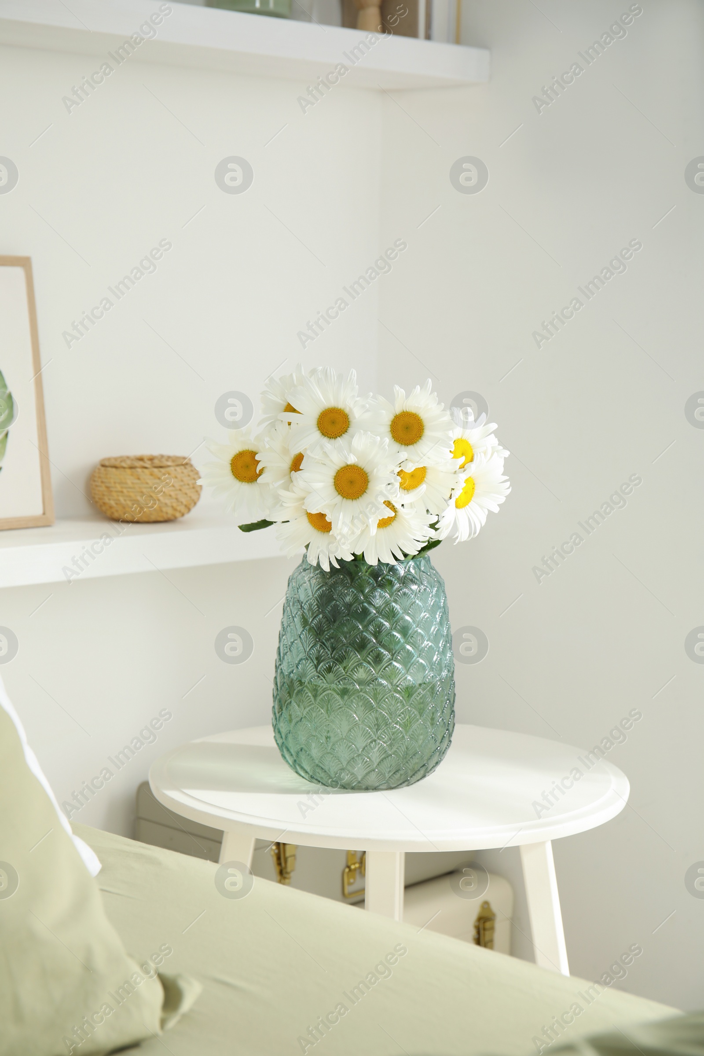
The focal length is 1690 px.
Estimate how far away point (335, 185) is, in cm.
218.2
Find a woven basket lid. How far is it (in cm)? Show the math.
Pixel: (144, 462)
Endpoints: (100, 463), (190, 460)
Size in the image = √((190 - 100)² + (463 - 460)²) = 90 px
True size ≈ 10.3 cm
Distance from the camera = focal length · true size / size in the image = 1690 · 10.3 / 90 = 193.4 cm
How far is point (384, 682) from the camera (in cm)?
161.5
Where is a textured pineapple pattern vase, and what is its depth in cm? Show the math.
Pixel: (364, 674)
Endpoints: (358, 788), (371, 566)
Size in the image = √((371 - 358)² + (788 - 566)²) = 222 px
True size ≈ 21.4 cm
Distance from the camera = focal length · true size / size in the image = 1690 · 21.4 / 222 = 162.9 cm
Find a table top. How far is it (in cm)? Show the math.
Pixel: (398, 819)
Endpoints: (153, 789), (626, 797)
Size in the image = √((626 - 153)² + (797 - 789)²) = 473 px
True size ≈ 46.1 cm
Distance from the camera = focal length · true size / size in the image = 1690 · 46.1 / 473 = 164.7 cm
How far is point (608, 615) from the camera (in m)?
2.006
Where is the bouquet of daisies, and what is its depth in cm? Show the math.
Pixel: (359, 470)
Endpoints: (205, 466), (507, 481)
Size in the image = √((507 - 205)² + (481 - 466)²) = 302 px
True size ≈ 28.4 cm
Distance from the camera = focal length · true size / size in the image = 1690 · 28.4 / 302 = 158.9 cm
